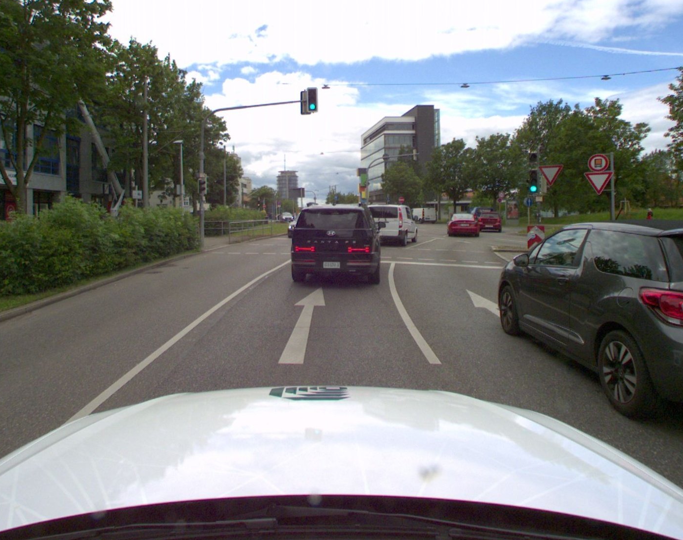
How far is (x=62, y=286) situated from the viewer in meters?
9.77

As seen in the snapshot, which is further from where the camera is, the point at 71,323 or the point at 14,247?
the point at 14,247

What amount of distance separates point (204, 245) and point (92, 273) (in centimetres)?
921

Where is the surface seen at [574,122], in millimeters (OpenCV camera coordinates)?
(18441, -11782, 38642)

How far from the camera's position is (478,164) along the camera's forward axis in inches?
1997

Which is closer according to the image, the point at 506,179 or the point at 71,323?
the point at 71,323

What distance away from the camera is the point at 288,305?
7.96 meters

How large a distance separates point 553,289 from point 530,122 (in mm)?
54940

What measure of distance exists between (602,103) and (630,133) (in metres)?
3.98

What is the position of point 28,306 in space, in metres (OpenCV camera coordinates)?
(-5.48, 0.62, 7.98)

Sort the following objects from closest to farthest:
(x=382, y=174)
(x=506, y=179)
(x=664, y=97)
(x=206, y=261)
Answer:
(x=206, y=261) < (x=664, y=97) < (x=506, y=179) < (x=382, y=174)

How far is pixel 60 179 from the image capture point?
28.3m

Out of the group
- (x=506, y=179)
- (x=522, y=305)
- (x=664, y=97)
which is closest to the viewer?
(x=522, y=305)

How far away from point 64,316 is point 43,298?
4.93 ft

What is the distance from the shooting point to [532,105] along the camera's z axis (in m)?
55.3

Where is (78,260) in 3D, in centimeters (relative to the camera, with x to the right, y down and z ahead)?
(-587, -20, 1015)

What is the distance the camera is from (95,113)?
34.0 meters

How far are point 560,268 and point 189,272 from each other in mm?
9588

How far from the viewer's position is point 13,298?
26.9 feet

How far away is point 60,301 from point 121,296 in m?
1.08

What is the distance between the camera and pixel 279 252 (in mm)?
17680

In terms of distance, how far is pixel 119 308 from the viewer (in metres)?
7.96

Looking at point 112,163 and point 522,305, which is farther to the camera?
point 112,163
